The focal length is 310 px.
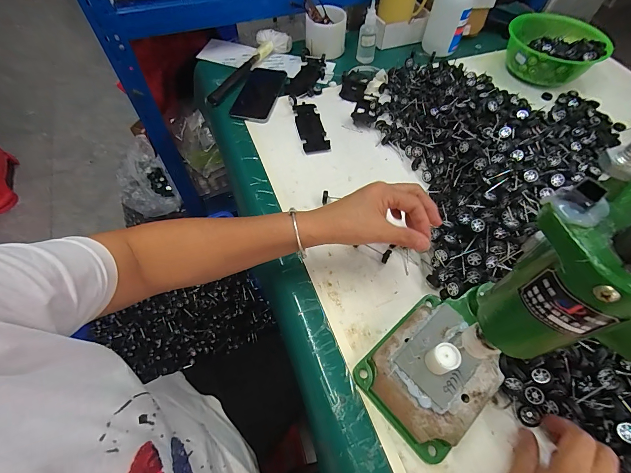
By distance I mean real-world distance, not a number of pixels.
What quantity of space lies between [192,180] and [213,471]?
33.31 inches

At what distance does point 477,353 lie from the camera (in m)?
0.24

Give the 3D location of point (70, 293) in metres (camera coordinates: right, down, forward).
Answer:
(-0.200, 0.046, 0.256)

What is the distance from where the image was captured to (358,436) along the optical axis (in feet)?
1.07

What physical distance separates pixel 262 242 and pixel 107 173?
1.65 meters

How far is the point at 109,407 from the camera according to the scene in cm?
23.6

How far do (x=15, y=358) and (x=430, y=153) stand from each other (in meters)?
0.55

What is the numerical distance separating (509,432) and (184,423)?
35.0 cm

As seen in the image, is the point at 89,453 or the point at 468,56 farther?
the point at 468,56

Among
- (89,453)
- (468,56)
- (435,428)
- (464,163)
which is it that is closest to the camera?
(89,453)

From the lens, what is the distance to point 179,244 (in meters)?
0.34

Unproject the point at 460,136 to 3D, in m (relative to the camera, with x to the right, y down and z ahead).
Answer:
(0.236, -0.162, 0.509)

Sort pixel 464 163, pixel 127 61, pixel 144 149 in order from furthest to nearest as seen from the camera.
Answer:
pixel 144 149 > pixel 127 61 > pixel 464 163

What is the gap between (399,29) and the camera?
0.72 m

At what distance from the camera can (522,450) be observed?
303 millimetres

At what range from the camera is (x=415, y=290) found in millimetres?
415

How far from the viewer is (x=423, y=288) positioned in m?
0.42

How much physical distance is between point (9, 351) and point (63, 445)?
0.07 metres

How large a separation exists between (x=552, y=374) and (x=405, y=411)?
0.17 metres

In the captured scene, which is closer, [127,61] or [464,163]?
[464,163]

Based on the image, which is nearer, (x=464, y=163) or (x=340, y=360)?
(x=340, y=360)

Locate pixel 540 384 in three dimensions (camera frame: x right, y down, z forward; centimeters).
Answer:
(23.6, 15.5, 32.9)

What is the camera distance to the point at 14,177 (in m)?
1.47
